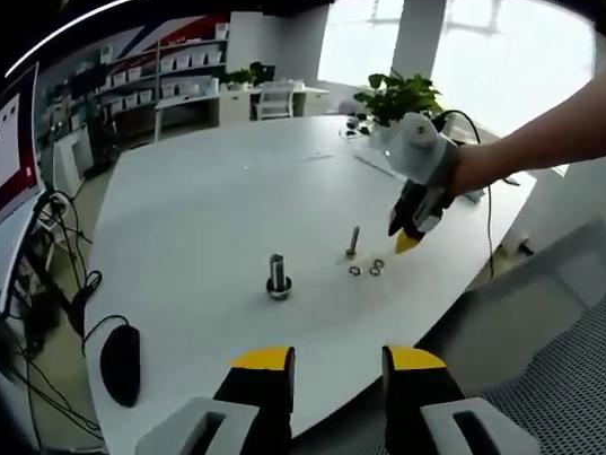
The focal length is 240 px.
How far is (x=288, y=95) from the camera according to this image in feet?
9.97

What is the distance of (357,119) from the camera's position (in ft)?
3.13

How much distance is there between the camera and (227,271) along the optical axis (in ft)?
1.18

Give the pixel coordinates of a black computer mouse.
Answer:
(120,362)

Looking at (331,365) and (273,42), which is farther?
(273,42)

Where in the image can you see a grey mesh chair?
(569, 340)

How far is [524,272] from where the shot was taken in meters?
0.24

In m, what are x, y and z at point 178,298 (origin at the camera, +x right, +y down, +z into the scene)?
(-0.188, 0.101, 0.311)

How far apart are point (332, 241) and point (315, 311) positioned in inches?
6.03

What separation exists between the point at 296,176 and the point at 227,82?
3.44 metres

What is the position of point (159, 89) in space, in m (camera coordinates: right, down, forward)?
(-3.316, -3.081, 3.981)

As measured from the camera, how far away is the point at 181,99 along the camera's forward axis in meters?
2.51

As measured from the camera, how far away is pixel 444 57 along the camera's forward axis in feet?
6.38

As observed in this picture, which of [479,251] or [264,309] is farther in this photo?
[479,251]

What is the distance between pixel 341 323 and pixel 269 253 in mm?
169

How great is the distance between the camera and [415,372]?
0.237 feet

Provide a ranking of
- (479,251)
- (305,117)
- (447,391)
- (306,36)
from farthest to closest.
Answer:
(306,36) → (305,117) → (479,251) → (447,391)

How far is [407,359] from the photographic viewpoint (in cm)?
8.2

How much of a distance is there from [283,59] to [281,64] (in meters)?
0.17
